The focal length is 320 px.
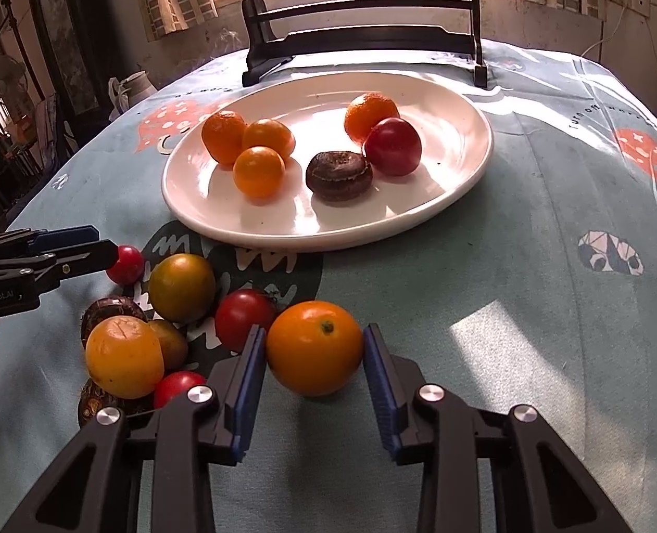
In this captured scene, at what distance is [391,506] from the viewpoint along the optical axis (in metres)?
0.096

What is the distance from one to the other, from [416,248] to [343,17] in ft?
3.429

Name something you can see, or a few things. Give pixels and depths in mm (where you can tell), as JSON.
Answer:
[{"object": "white oval plate", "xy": [456, 173]}, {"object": "small red tomato", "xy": [125, 263], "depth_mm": 186}, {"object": "orange", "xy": [315, 353], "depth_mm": 108}]

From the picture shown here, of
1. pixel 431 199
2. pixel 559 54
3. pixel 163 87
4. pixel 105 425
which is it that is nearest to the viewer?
pixel 105 425

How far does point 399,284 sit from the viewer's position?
158 mm

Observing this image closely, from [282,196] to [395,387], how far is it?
163 mm

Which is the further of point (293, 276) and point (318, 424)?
point (293, 276)

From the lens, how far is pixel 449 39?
347mm

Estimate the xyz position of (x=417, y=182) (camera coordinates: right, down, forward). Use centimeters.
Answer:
(5.9, -5.6, 20.3)

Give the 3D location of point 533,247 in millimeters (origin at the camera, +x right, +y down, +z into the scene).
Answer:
(117, -10, 155)

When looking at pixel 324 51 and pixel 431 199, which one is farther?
pixel 324 51

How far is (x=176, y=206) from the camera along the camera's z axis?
0.181 m

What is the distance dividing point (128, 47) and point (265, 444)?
177.3cm

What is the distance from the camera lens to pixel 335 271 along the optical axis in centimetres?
16.7

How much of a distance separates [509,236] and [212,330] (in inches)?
6.92

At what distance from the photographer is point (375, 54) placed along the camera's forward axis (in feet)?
1.420

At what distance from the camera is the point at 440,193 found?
7.42 inches

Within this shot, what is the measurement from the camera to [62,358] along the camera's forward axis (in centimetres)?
16.1
